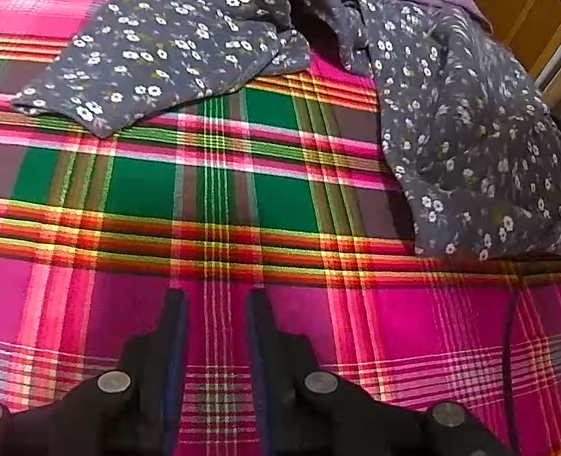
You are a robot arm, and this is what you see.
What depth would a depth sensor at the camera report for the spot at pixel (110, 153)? 213 mm
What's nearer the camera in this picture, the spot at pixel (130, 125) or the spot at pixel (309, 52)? The spot at pixel (130, 125)
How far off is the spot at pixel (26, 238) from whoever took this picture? 172 mm
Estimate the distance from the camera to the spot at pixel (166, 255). 193 mm
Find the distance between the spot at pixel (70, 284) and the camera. 170 mm
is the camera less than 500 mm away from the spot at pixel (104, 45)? Yes
